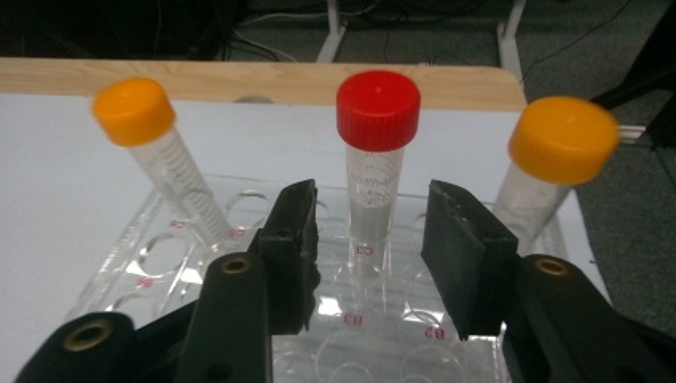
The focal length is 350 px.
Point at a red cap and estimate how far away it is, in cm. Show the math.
Location: (378, 94)
Edge pixels: (337, 110), (418, 110)
Span in pixels = 418 - 337 = 81 px
True span: about 1.9 cm
Distance from the camera = focal length * true span / span in pixels = 350 * 1.9 / 81 = 8.2 cm
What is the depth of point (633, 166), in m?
1.006
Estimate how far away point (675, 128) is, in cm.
96.9
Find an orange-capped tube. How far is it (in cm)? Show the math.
Location: (565, 139)
Edge pixels: (510, 137), (569, 187)
Span in pixels = sqrt((569 - 510)^2 + (187 - 137)^2) = 77 px
True span: about 1.8 cm
Distance from the camera = focal length * true span / span in pixels = 350 * 1.8 / 77 = 8.2 cm
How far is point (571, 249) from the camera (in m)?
0.191
